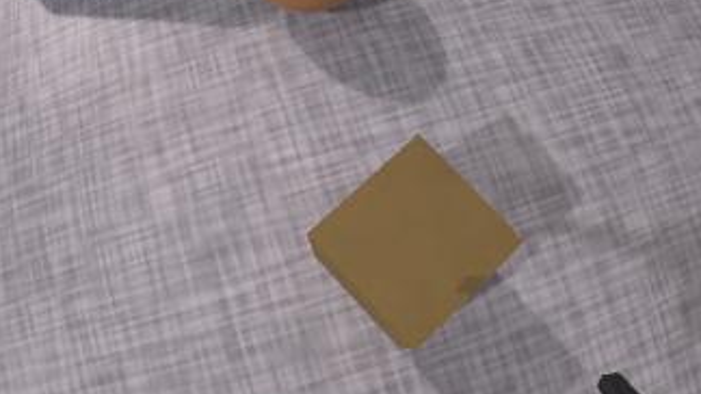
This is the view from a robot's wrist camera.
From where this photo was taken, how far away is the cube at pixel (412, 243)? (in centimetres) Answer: I'd estimate 17.4cm.
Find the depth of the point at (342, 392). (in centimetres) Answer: Looks like 21.0cm.
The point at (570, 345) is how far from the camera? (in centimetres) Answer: Its depth is about 21.7cm.
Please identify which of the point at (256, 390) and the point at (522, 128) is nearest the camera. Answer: I'd say the point at (256, 390).
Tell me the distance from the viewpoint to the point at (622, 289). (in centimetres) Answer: Approximately 22.3cm.
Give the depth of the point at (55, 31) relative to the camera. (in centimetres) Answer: Roughly 25.5cm.
